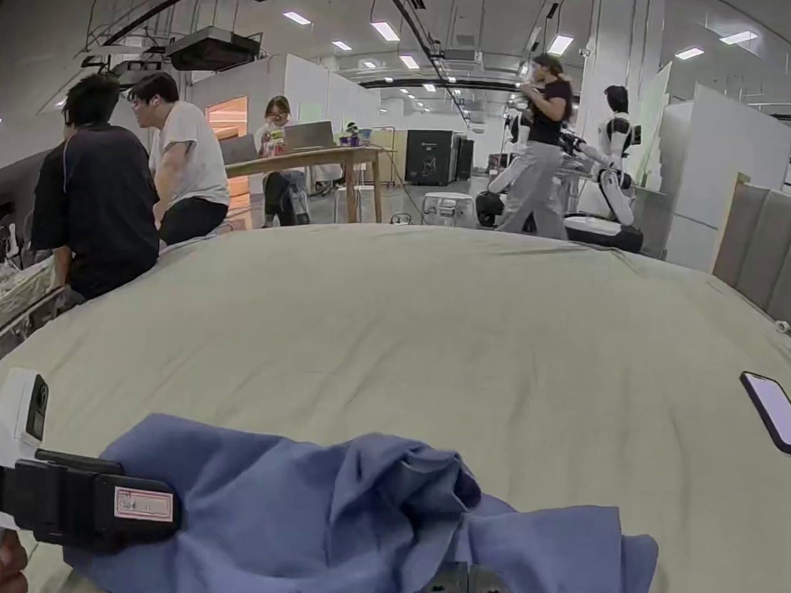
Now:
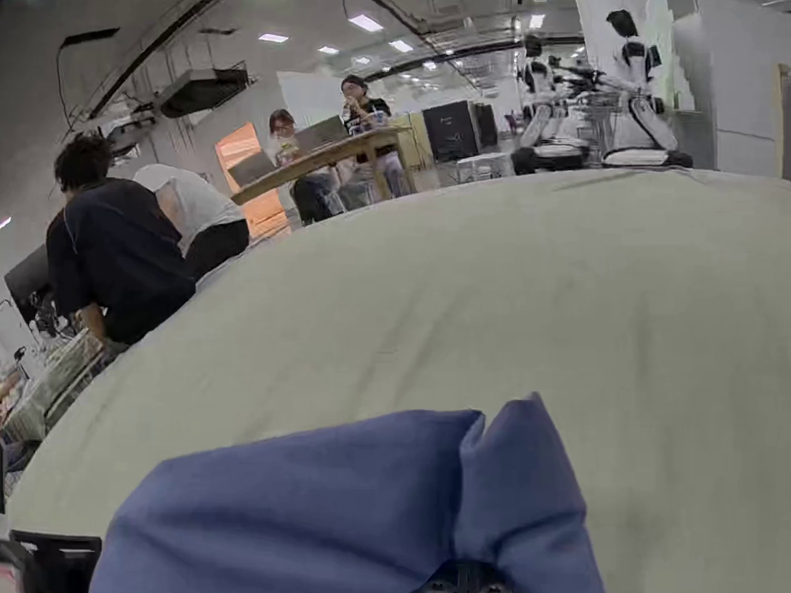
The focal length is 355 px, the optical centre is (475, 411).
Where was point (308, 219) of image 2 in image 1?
[273, 213]
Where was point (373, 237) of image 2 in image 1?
[335, 261]
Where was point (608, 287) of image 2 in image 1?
[513, 356]
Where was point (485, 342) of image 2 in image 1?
[411, 383]
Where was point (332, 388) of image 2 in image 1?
[290, 394]
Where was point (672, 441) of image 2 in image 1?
[525, 473]
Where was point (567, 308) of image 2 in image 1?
[477, 368]
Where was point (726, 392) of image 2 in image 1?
[574, 447]
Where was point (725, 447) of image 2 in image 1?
[561, 482]
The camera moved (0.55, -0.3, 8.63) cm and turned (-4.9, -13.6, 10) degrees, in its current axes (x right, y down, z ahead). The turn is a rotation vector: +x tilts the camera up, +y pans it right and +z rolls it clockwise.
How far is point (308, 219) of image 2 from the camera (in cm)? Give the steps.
Match in image 1: (273, 213)
Lens distortion: too large to triangulate
Depth by eye ≈ 218.7 cm
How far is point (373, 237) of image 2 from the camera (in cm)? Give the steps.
Match in image 1: (335, 261)
Lens distortion: too large to triangulate
Depth by eye ≈ 55.7 cm
